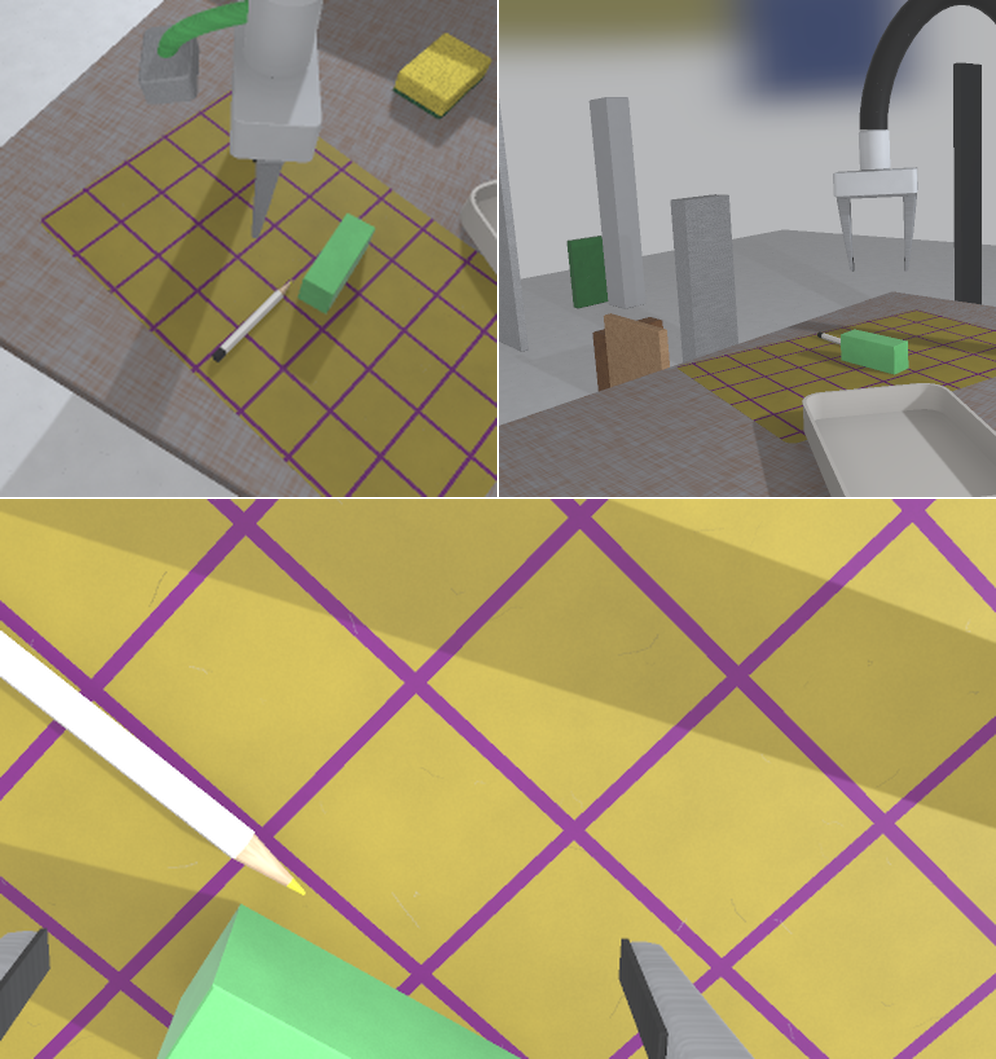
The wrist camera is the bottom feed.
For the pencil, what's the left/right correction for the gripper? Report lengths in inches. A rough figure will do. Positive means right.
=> -3
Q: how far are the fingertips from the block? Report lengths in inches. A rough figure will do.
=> 4
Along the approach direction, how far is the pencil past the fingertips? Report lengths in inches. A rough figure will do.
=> 4
